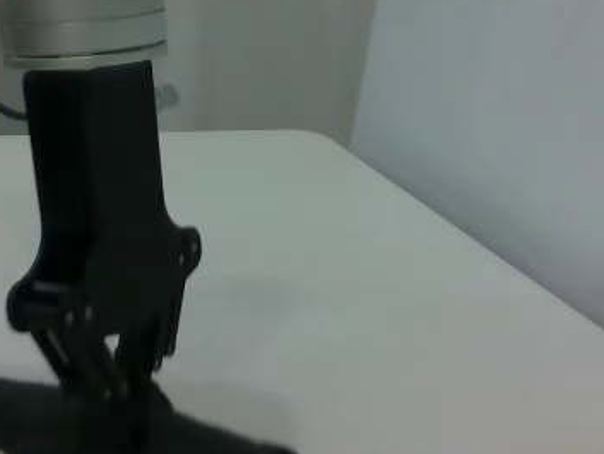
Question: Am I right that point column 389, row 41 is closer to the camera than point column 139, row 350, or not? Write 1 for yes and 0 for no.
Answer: 0

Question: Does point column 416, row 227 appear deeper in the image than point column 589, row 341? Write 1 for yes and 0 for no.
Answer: 1

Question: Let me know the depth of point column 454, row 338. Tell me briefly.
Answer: In this image, the depth of point column 454, row 338 is roughly 0.617 meters.

